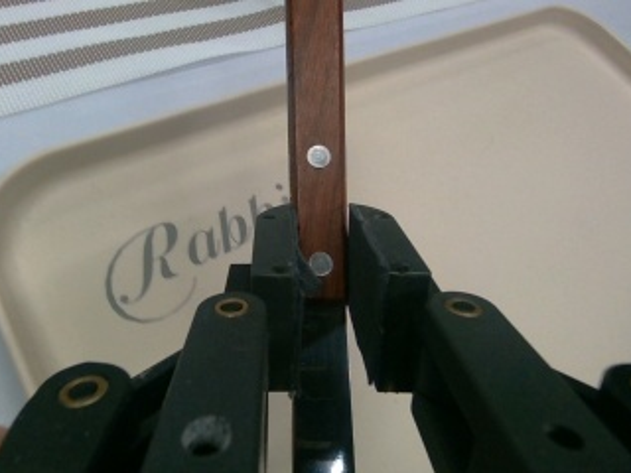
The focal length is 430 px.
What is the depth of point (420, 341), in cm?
7.7
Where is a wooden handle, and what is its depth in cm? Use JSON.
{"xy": [322, 231], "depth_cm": 10.3}
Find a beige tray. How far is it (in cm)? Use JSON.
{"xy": [523, 133], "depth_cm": 22.9}
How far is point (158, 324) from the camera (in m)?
0.138
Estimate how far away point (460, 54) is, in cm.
24.9
